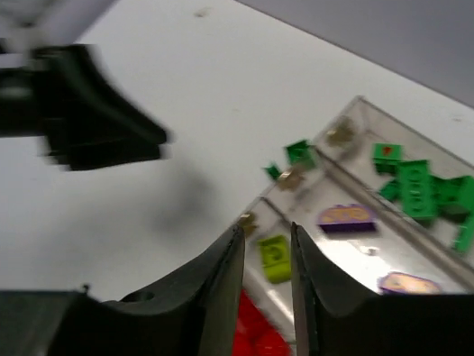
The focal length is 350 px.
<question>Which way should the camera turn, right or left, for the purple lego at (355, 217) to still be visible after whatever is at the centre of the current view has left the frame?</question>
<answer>right</answer>
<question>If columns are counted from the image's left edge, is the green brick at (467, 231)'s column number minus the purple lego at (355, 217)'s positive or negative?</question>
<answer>positive</answer>
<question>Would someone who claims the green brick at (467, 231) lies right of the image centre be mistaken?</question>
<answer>no</answer>
